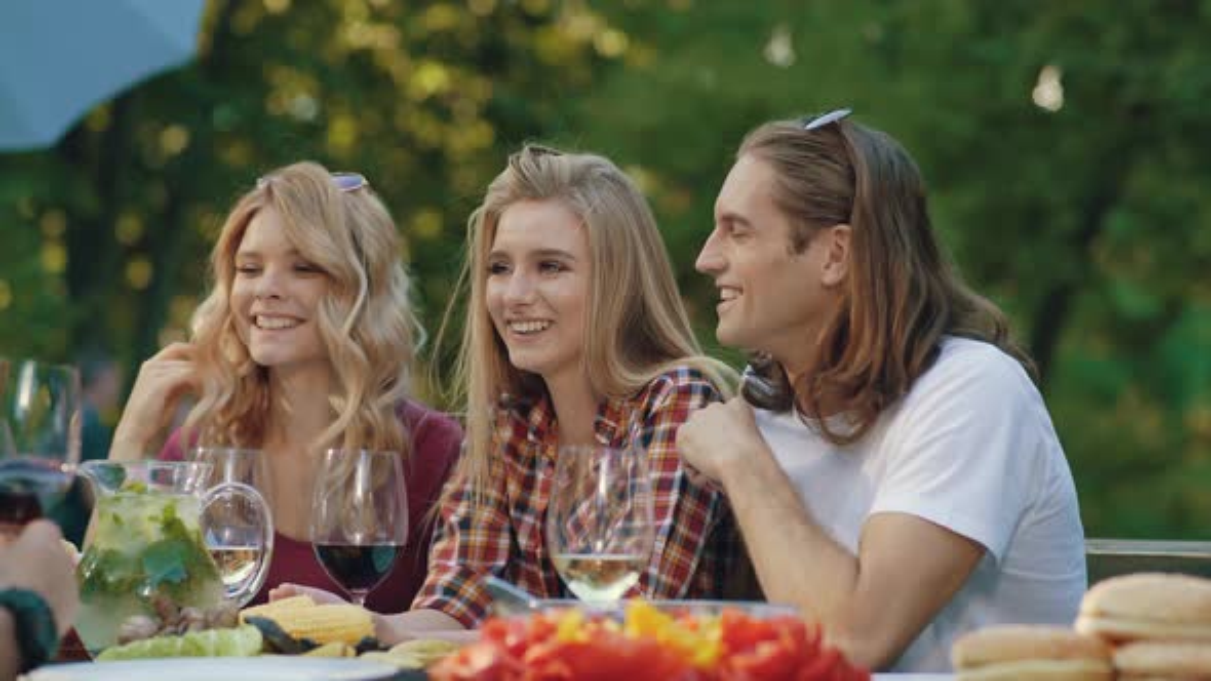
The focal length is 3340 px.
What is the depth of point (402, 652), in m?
4.392
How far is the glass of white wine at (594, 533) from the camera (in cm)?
445.4
